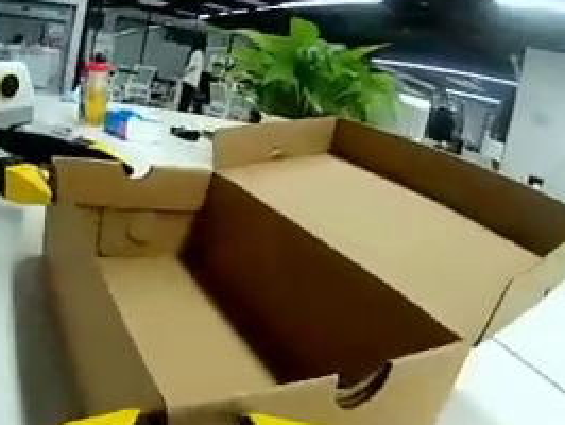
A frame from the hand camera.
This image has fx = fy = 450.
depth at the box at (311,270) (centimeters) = 29.1
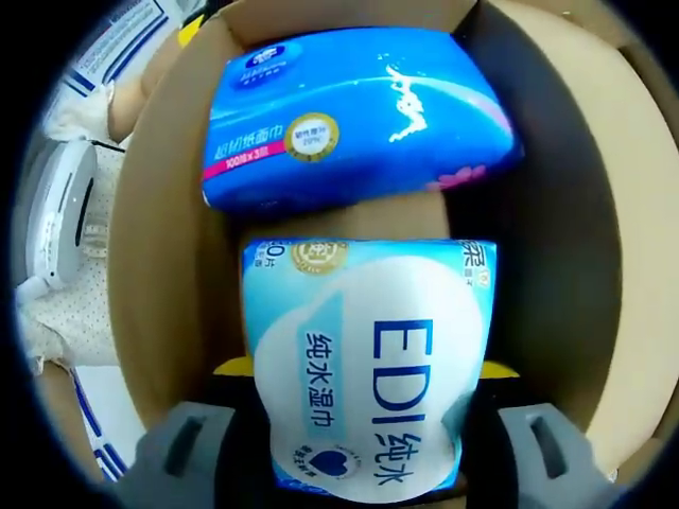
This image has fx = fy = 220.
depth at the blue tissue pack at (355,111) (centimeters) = 6.5
